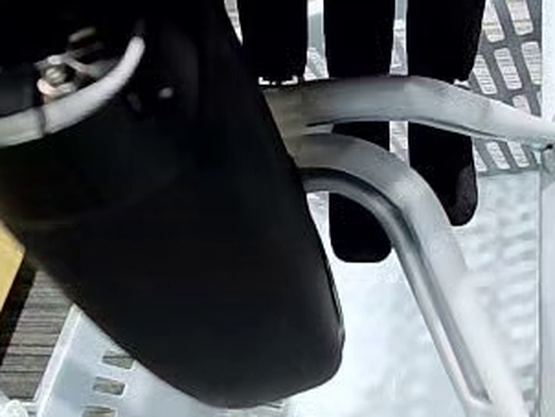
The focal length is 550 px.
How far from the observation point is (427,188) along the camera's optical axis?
0.098 metres

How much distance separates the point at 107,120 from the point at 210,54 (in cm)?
1.3

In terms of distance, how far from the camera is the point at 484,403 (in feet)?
0.401

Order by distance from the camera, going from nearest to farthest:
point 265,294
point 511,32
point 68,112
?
point 68,112 → point 265,294 → point 511,32

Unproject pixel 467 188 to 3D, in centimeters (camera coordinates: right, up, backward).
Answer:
(4.6, 0.5, -13.2)

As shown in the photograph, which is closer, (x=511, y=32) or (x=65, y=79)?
(x=65, y=79)

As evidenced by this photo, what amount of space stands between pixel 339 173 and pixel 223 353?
0.036 meters

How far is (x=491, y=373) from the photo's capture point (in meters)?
0.117

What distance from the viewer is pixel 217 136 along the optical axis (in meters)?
0.061

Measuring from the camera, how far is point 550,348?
211mm

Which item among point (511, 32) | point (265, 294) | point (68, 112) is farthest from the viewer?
point (511, 32)

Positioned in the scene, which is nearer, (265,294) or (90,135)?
(90,135)

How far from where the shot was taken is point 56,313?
75.2 centimetres

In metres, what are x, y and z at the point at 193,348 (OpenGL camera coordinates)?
(-0.012, -0.019, -0.081)

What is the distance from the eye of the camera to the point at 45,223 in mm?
63

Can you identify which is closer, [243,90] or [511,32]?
[243,90]

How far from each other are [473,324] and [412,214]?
2.8 cm

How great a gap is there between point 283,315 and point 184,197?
2.8cm

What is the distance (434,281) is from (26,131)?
0.245 feet

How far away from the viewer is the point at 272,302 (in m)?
0.080

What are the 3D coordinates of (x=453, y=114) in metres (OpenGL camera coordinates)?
(0.036, 0.019, -0.109)

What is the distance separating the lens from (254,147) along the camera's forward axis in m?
0.066

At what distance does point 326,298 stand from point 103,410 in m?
0.237
